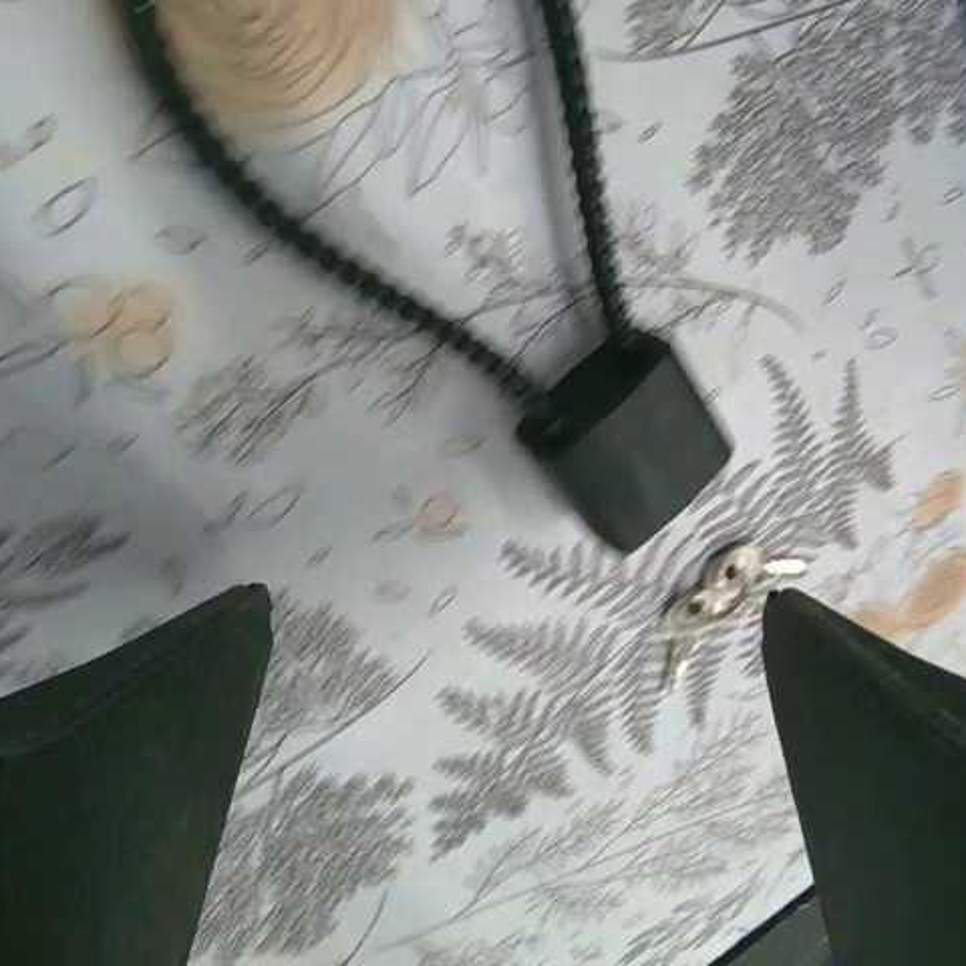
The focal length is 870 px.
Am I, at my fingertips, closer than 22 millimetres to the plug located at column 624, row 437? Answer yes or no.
No
